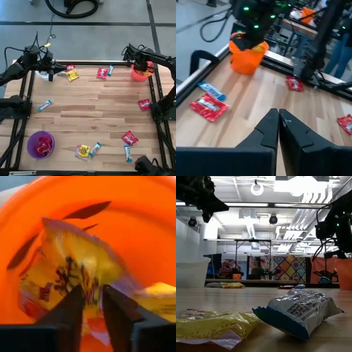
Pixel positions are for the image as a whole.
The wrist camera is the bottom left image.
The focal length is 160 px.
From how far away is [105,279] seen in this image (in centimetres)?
11.2

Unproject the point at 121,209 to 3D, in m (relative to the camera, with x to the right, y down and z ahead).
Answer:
(0.024, -0.040, 0.116)

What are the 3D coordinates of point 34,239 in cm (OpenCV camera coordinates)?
(-3.6, -1.6, 10.4)

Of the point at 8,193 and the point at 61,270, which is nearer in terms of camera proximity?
the point at 61,270

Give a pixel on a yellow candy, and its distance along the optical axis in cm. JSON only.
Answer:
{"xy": [77, 269], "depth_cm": 10.6}

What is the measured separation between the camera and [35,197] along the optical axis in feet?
0.250

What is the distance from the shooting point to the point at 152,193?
9.8cm

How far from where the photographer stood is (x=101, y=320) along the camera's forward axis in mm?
110

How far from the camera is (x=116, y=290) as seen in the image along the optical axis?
0.096m

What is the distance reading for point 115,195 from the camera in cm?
10.4

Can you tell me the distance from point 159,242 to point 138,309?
7.3 cm

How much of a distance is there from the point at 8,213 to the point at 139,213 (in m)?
0.088

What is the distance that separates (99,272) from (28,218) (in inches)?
2.22

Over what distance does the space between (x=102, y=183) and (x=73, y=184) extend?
0.018 meters

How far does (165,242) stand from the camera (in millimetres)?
124

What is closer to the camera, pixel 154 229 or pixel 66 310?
pixel 66 310

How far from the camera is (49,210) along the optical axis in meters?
0.096

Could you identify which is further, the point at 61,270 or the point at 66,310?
the point at 61,270
